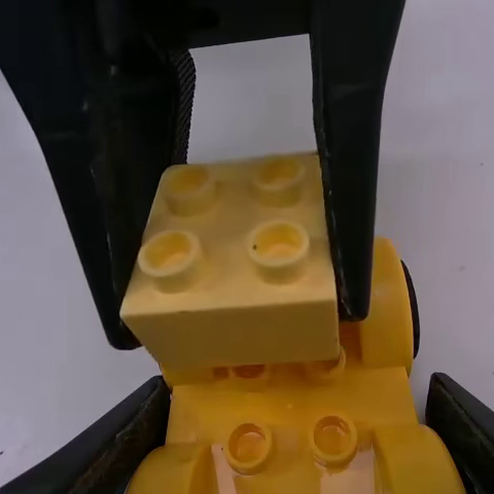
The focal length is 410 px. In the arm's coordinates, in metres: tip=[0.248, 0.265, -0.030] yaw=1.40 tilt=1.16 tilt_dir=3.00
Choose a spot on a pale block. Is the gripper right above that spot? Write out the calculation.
Pale block: at (238, 326)
Where the gripper would land: (301, 399)
Offset right in the image ~ -0.007 m
Offset up in the image ~ -0.002 m
Image right, in the arm's axes = (cos(yaw), sin(yaw)) = (cos(1.40), sin(1.40)) = (0.170, 0.985)
Image up, in the arm's axes = (-sin(yaw), cos(yaw)) = (-0.985, 0.170)
Move = offset right * image right + offset up * image up = -0.007 * (0.170, 0.985) + (-0.002) * (-0.985, 0.170) = (0.001, -0.007) m
Target = tip + move = (0.248, 0.265) + (0.001, -0.007) = (0.249, 0.258) m
Length of the move = sqrt(0.001**2 + (-0.007)**2) = 0.007 m
Lined up (within 0.02 m)? 0.007 < 0.02, so yes
